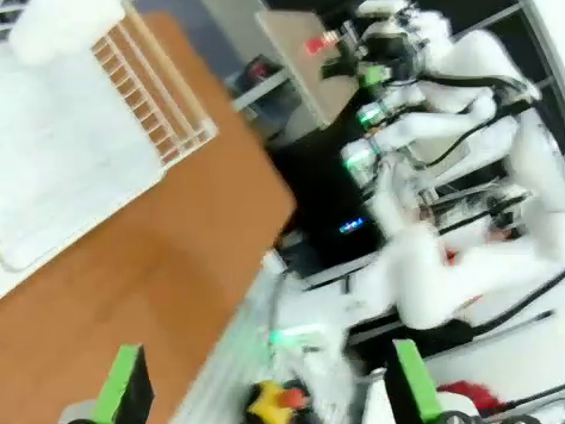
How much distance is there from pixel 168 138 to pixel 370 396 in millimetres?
862

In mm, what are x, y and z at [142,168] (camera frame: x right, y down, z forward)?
(-229, -73, 682)

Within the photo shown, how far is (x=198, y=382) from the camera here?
700mm

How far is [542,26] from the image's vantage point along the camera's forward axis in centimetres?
336.5

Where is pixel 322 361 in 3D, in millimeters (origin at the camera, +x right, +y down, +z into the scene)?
(100, 364, 1011)

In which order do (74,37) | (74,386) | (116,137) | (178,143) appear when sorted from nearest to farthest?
1. (74,386)
2. (74,37)
3. (116,137)
4. (178,143)

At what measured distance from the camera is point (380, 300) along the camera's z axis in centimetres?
91.1

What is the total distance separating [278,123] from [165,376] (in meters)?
1.827

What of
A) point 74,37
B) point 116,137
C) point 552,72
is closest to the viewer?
point 74,37

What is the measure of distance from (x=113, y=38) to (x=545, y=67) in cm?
437.3

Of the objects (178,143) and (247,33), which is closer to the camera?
(178,143)

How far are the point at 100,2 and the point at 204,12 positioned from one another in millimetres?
2960

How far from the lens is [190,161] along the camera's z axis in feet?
2.630

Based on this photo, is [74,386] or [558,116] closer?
[74,386]

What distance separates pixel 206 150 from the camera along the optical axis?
868mm

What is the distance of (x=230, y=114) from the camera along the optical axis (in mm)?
1014

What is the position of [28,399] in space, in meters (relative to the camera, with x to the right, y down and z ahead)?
(-0.271, 0.198, 0.375)

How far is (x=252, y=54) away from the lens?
3.536m

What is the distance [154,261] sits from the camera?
62.3cm

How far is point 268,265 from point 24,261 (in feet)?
2.239

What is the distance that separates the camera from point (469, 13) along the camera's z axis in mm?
3793

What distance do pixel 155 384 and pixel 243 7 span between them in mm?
4069

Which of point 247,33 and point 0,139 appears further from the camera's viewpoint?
point 247,33
